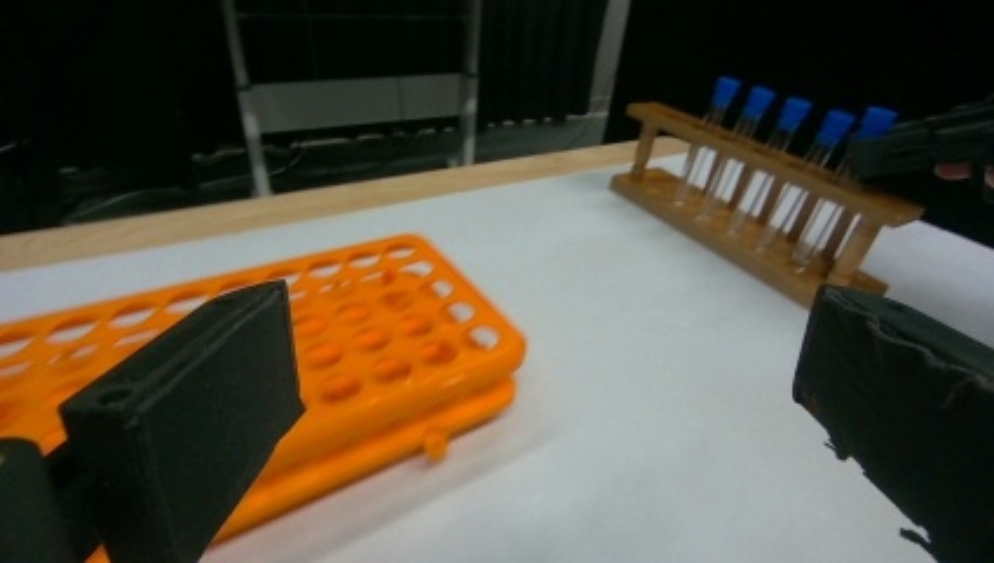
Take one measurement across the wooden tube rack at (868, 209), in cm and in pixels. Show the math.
Real span ≈ 21.5 cm
Opposite edges: (633, 164), (864, 257)
Span in pixels = √((864 - 633)² + (257 - 164)²) = 249 px
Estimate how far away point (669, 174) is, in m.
0.524
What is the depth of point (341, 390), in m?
0.211
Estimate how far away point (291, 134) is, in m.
2.056
